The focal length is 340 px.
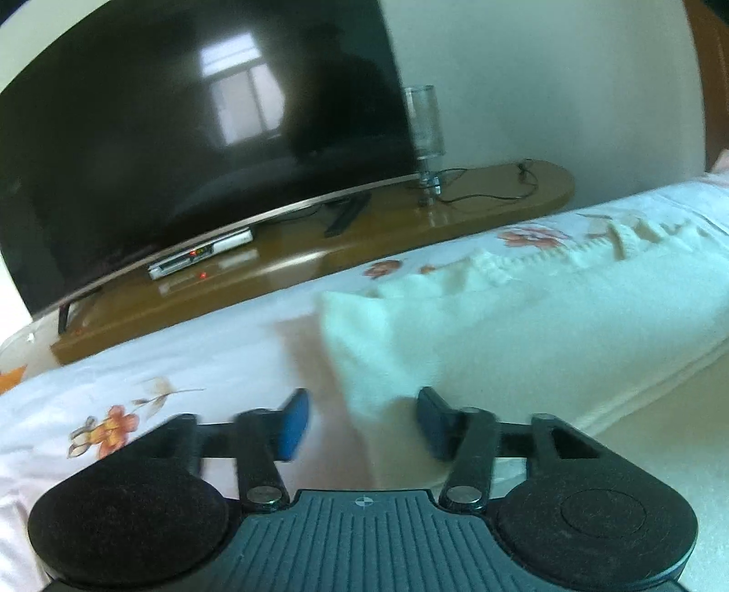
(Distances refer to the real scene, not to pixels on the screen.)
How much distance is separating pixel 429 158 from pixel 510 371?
78.3cm

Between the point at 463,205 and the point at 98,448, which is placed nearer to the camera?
the point at 98,448

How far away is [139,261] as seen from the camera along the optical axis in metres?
0.671

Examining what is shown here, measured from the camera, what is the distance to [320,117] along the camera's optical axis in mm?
597

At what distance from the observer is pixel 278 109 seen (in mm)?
572

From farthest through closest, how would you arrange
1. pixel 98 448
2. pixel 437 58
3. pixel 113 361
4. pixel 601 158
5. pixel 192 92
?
pixel 601 158 → pixel 437 58 → pixel 192 92 → pixel 113 361 → pixel 98 448

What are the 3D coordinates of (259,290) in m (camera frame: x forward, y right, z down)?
(0.629, -0.197, -0.043)

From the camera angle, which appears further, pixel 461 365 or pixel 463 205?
pixel 463 205

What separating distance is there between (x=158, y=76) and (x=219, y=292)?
48.6cm

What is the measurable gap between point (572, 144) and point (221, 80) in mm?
1089

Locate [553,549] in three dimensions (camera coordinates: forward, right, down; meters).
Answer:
(0.041, 0.032, 0.040)

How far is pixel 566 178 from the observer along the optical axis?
28.56 inches

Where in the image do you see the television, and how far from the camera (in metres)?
[182,136], 0.556 metres

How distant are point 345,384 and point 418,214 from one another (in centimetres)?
55.3

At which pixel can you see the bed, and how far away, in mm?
[136, 364], 233 mm

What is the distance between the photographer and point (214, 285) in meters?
0.636

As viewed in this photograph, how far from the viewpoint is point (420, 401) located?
135mm

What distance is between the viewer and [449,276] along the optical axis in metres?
0.235

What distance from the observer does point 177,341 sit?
252 millimetres
